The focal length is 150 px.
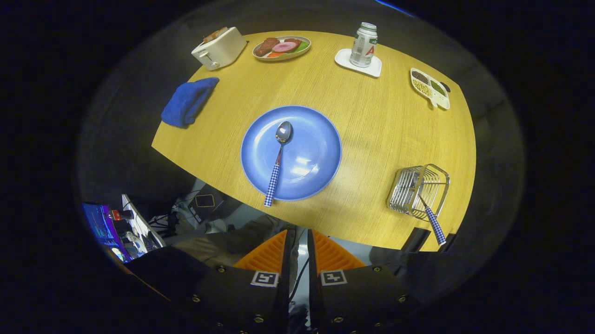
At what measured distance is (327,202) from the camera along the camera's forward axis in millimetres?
294

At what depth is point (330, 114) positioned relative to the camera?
31.0 centimetres

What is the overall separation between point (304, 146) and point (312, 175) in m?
0.068

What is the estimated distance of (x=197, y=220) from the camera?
68.4cm

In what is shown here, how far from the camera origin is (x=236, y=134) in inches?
12.97

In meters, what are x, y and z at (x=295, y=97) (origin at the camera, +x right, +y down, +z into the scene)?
(-0.012, -0.207, 0.323)

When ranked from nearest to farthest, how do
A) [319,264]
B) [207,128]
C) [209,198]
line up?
[319,264], [207,128], [209,198]

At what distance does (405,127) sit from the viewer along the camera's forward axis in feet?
0.944

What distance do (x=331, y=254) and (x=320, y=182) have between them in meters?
0.191

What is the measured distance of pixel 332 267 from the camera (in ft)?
0.261

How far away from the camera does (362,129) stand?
0.300m

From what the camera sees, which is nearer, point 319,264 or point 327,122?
point 319,264

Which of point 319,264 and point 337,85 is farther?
point 337,85

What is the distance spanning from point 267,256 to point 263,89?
0.409 m

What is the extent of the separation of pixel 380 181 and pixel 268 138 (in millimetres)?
256

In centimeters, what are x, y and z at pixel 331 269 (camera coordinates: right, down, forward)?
(1.9, 7.1, 7.7)

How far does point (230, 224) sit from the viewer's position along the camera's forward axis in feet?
3.385

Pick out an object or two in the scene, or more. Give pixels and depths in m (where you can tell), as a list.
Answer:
- blue plate [316, 139]: 0.301 m
- tabletop [381, 125]: 0.295 m
- wire cutlery holder [418, 189]
